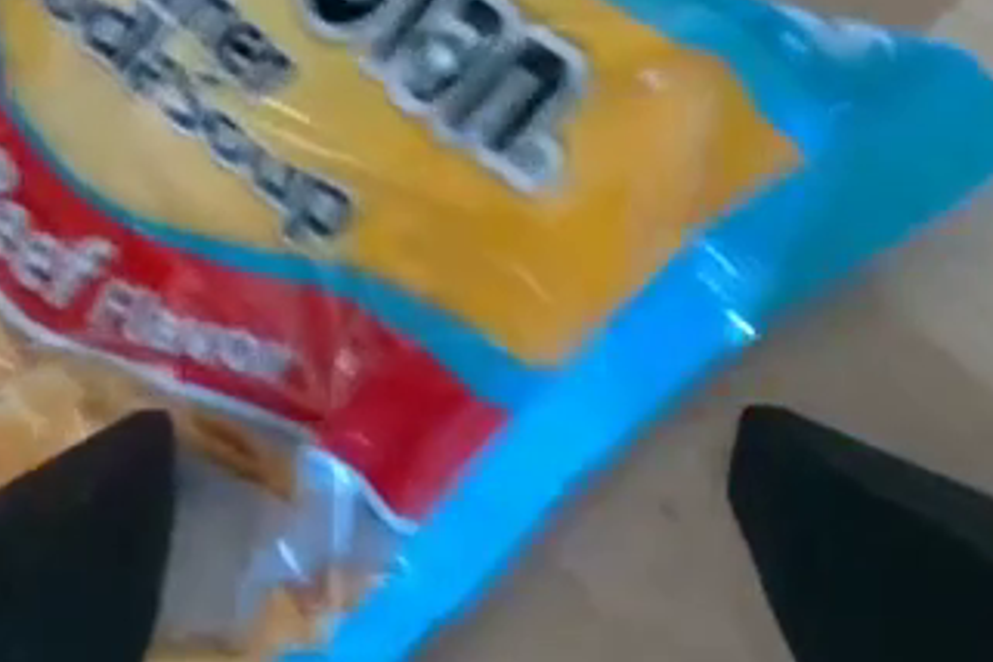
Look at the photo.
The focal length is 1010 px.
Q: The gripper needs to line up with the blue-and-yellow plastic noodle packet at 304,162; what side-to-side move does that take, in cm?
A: 1.8 cm left
